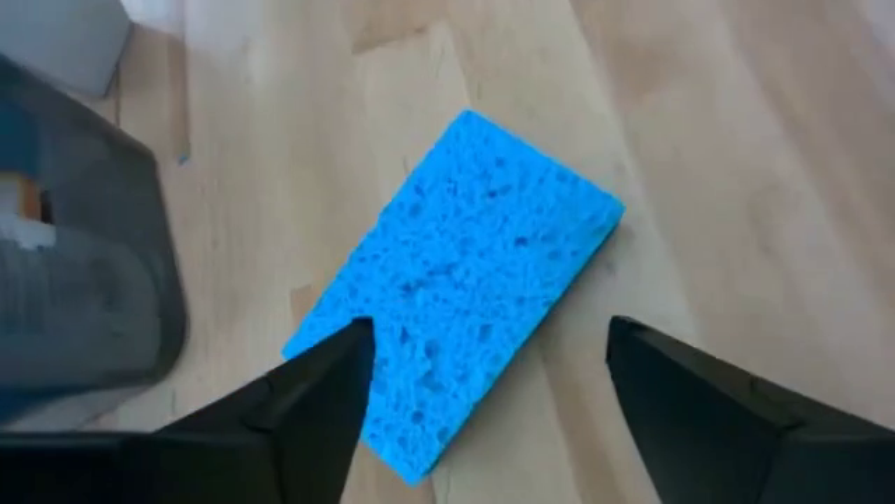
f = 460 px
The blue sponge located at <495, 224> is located 0.040 m from the end effector's fingertips.
